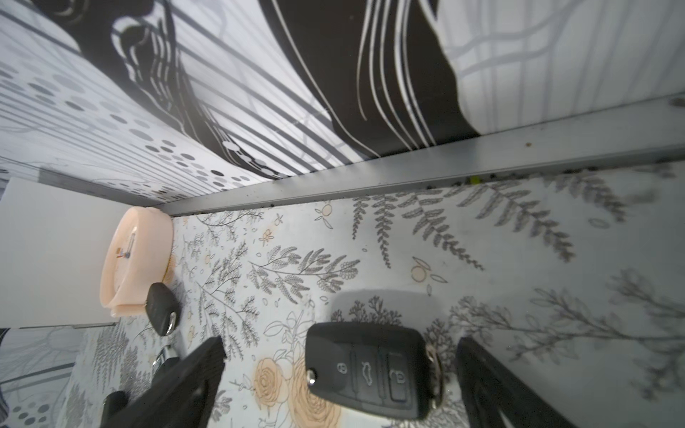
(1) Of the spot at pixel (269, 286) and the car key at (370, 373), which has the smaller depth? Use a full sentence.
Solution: In the comparison between the spot at pixel (269, 286) and the car key at (370, 373), the closer to the camera is the car key at (370, 373).
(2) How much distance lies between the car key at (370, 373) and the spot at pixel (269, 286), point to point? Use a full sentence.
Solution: Between the car key at (370, 373) and the spot at pixel (269, 286), the distance is 10.3 cm.
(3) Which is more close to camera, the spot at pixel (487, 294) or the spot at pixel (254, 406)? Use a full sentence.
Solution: Measured from the camera, the closer of the spot at pixel (487, 294) and the spot at pixel (254, 406) is the spot at pixel (487, 294).
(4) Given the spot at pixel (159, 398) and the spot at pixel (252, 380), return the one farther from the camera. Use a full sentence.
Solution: Comparing the spot at pixel (159, 398) with the spot at pixel (252, 380), the object at greater depth is the spot at pixel (252, 380).
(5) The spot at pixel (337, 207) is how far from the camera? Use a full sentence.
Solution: The distance between the lens and the spot at pixel (337, 207) is 16.4 cm.
